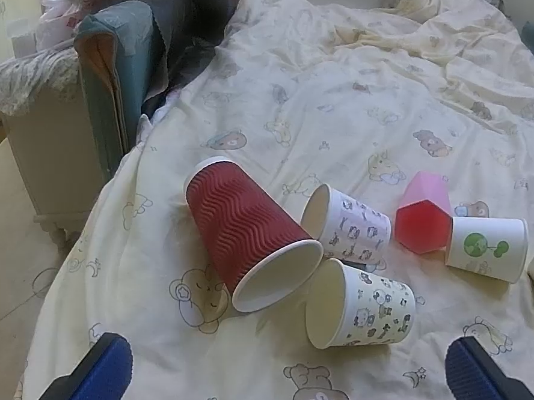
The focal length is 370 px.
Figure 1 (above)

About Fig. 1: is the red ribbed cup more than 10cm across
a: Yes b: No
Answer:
b
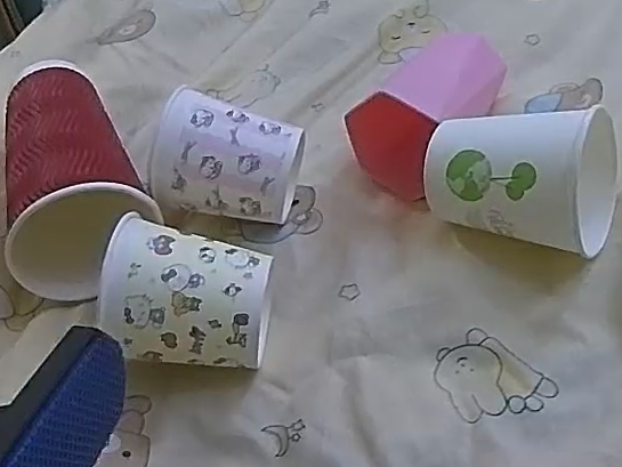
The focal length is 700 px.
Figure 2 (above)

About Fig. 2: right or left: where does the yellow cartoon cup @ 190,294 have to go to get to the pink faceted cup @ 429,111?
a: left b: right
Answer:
b
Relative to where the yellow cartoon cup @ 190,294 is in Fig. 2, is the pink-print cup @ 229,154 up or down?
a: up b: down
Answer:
a
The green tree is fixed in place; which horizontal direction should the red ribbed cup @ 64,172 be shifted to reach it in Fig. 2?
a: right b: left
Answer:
a
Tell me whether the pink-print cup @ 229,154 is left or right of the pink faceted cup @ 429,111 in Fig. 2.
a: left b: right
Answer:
a
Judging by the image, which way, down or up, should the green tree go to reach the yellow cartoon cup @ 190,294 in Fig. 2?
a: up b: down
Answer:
b
